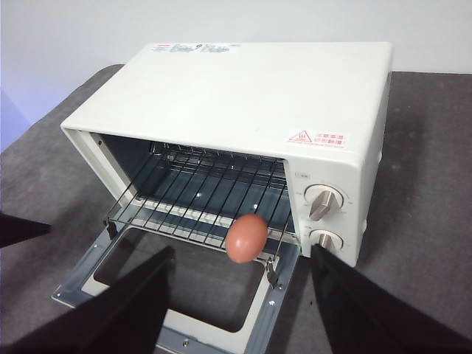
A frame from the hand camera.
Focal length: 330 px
Prompt: How far are the fingers' ends from the egg seen at column 246, row 236?
Response: 25.3 centimetres.

